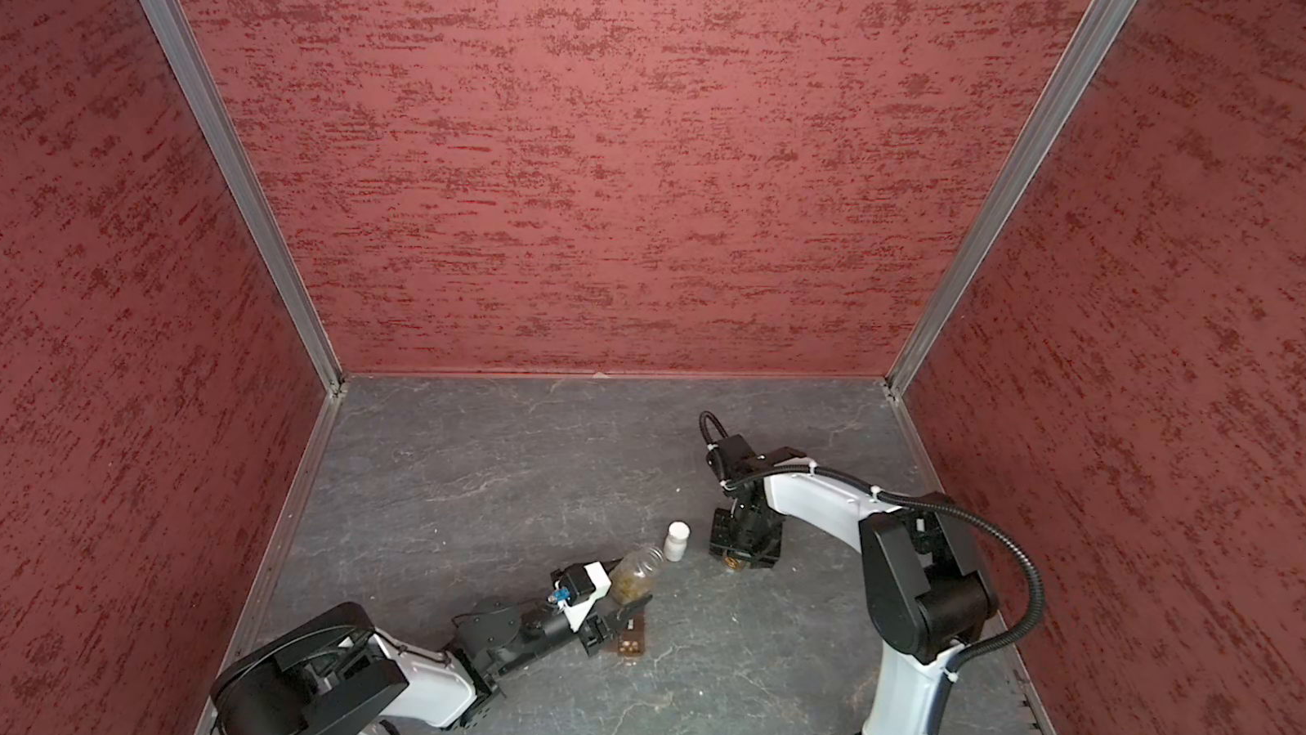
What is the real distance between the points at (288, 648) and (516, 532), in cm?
56.7
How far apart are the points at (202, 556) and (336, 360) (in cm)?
50.8
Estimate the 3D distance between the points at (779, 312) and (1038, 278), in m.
0.398
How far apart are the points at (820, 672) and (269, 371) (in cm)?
103.3
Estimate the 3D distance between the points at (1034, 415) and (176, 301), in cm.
125.0
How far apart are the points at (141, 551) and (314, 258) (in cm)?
56.4
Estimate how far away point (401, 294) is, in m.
1.117
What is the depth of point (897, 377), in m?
1.238
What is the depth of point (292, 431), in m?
1.129
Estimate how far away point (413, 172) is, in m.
0.929
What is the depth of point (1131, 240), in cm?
73.5
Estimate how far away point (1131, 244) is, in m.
0.737
